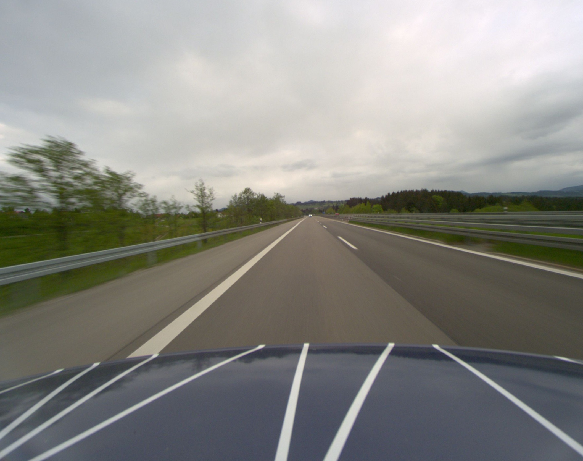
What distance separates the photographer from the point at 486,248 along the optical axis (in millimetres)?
10531

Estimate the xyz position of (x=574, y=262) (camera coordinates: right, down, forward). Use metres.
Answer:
(7.17, 0.82, 5.96)

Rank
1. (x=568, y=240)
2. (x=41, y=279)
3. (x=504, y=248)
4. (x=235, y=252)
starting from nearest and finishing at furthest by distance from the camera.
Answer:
1. (x=41, y=279)
2. (x=568, y=240)
3. (x=504, y=248)
4. (x=235, y=252)

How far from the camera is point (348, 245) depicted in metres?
12.8

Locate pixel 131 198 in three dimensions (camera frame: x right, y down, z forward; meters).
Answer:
(-13.71, -2.76, 22.47)

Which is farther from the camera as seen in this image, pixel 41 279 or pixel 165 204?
pixel 165 204

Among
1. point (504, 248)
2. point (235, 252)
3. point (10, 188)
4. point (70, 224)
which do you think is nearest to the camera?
point (504, 248)

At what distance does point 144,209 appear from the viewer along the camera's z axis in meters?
29.7

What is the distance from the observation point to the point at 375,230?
22681mm

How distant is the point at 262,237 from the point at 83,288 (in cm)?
1290

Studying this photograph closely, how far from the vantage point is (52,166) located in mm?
14169

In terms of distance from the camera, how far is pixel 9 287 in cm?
500

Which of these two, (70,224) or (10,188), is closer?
(10,188)

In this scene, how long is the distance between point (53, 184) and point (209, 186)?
1787 centimetres

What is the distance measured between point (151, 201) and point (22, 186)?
49.8 ft

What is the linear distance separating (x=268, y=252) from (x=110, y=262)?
5.68 m

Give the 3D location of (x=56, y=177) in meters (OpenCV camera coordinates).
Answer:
(-13.25, -3.01, 15.02)

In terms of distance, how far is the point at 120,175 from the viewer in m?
21.8

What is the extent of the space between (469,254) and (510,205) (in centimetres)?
3594

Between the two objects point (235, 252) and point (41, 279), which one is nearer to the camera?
point (41, 279)

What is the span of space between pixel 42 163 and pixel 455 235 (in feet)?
68.6

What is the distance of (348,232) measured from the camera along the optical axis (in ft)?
73.3

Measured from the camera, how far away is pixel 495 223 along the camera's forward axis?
12240 mm
